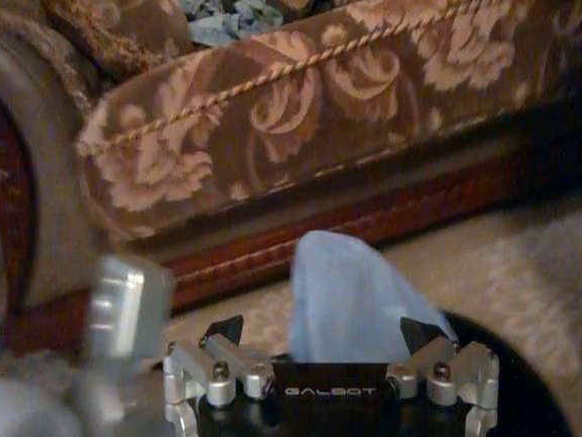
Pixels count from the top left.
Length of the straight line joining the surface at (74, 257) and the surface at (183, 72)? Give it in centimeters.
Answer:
38.6 centimeters.
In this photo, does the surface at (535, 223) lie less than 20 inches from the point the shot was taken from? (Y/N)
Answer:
N.
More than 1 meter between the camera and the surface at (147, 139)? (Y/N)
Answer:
N.
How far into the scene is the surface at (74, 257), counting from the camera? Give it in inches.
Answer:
28.1 inches.
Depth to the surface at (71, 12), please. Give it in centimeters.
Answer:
64.1 centimeters.
